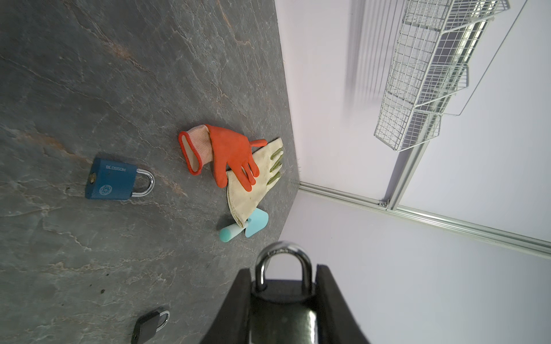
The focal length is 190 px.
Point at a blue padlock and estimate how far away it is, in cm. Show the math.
Pixel: (112, 178)
Opposite edges: (117, 199), (124, 163)
Apparent span = sqrt((124 - 117)^2 + (199 - 163)^2) = 37 px
True span ≈ 3.6 cm
Depth = focal length * true span / apparent span = 190 * 3.6 / 37 = 18.5 cm
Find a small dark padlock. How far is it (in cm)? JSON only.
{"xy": [146, 327], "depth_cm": 26.6}
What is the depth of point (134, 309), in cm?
25.8
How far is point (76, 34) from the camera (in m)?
0.16
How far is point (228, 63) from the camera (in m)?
0.33
